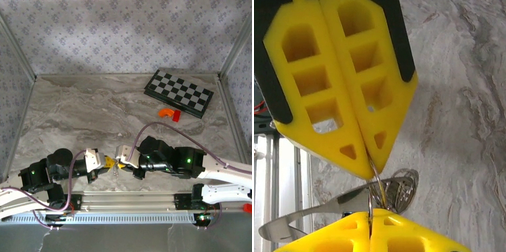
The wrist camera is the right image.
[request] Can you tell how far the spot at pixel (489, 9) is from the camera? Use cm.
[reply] 58.2
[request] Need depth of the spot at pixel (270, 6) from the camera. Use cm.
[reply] 7.4
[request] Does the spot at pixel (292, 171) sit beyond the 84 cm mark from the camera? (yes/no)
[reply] no
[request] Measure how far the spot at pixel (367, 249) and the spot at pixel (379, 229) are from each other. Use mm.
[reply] 11
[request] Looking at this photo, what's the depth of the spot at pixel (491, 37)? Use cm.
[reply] 53.7
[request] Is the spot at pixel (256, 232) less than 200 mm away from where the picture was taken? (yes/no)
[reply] no
